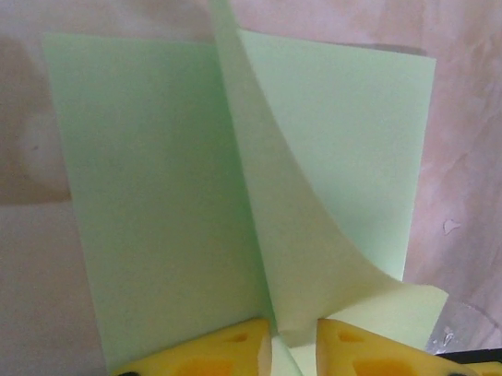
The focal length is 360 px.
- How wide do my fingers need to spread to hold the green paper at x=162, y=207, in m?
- 0.031m
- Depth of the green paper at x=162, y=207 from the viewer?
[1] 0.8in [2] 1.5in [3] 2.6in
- [3]
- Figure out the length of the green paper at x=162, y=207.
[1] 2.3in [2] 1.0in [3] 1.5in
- [1]
